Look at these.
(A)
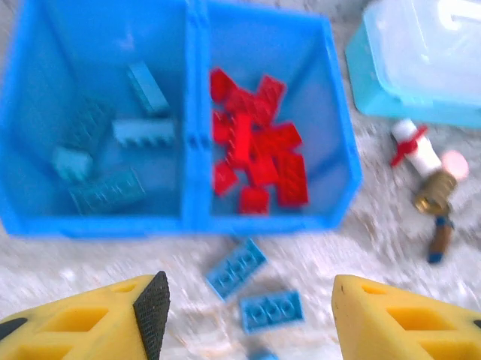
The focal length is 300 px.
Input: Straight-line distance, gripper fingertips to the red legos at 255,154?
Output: Approximately 10.7 inches.
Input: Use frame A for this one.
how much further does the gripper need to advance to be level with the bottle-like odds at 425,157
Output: About 12.5 inches.
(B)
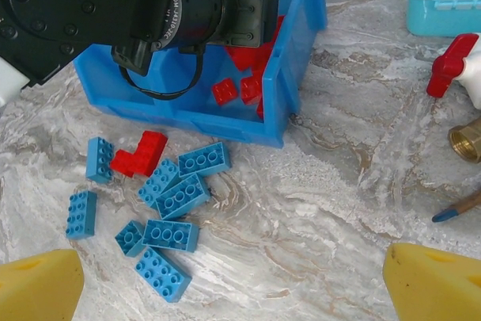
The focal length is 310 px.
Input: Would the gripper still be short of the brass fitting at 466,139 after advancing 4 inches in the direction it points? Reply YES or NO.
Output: YES
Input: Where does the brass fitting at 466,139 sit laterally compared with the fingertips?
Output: Roughly 9.1 inches to the right for the brass fitting at 466,139.
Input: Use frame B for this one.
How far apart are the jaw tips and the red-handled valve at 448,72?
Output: 12.8 inches.
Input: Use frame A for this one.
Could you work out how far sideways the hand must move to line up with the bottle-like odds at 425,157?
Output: Around 9.8 inches to the right.
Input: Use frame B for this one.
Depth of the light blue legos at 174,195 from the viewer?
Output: Its depth is about 15.6 inches.
